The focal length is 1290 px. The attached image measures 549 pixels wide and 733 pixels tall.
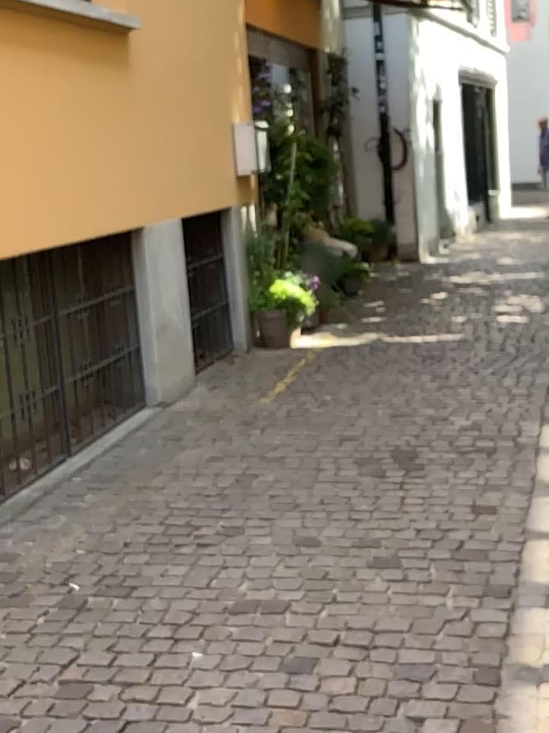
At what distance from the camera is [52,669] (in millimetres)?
3592

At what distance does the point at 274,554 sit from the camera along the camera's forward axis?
444 centimetres

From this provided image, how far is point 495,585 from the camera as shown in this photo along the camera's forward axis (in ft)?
13.2

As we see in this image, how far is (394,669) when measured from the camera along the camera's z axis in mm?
3459
